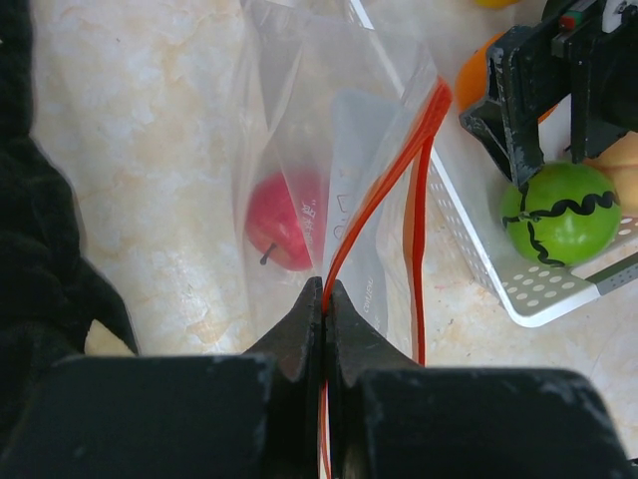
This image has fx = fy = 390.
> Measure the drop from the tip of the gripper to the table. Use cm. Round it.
21 cm
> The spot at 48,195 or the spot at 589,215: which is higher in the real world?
the spot at 589,215
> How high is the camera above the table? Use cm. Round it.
36 cm
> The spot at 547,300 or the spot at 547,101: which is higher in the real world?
the spot at 547,101
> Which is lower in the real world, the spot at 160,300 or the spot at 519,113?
the spot at 160,300
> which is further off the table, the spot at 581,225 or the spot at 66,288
the spot at 581,225
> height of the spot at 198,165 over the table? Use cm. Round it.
0 cm
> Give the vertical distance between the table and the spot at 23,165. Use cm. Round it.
3 cm
